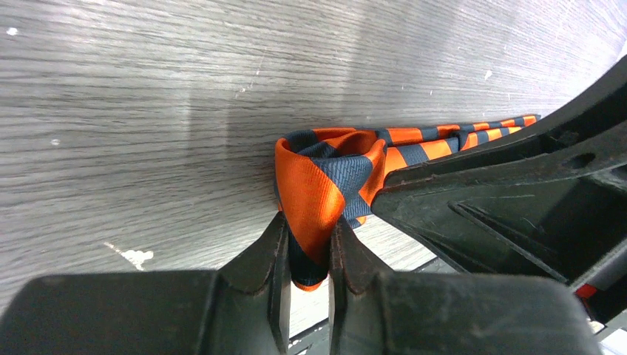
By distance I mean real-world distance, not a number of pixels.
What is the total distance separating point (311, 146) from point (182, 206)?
0.195 feet

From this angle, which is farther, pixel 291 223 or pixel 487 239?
pixel 487 239

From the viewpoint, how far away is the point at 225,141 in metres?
0.13

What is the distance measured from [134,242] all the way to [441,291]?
123 millimetres

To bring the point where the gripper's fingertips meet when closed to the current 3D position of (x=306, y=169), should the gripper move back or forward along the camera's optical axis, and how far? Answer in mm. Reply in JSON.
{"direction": "back", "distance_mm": 43}

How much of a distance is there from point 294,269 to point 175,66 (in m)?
0.08

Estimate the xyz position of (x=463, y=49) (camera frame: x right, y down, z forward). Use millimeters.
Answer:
(105, -91, 222)

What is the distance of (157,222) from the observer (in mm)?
126

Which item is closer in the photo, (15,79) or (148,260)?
(15,79)

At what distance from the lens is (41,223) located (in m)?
0.10

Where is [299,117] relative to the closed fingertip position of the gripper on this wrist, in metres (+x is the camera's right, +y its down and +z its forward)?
(-0.004, -0.047, 0.003)

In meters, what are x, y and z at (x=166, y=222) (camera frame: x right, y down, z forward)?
(-0.059, 0.018, 0.129)

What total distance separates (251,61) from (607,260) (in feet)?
0.47

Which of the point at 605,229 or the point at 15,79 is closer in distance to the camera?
the point at 15,79

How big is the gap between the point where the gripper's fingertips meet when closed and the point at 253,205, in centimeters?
2.7

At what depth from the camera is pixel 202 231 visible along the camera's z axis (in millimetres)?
141

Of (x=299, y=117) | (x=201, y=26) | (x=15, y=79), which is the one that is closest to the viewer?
(x=15, y=79)

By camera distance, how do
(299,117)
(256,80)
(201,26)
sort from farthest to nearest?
(299,117) → (256,80) → (201,26)

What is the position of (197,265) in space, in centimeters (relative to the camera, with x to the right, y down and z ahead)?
(-5.3, 3.9, 14.6)

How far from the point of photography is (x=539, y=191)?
118mm

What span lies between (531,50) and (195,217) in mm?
338

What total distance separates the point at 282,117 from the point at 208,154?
0.04 meters

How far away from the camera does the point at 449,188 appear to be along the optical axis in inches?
5.18

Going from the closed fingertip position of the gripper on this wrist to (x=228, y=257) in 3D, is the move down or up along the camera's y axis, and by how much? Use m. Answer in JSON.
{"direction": "down", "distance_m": 0.020}

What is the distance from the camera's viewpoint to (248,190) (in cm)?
14.9

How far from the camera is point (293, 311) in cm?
21.3

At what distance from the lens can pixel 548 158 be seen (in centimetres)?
11.6
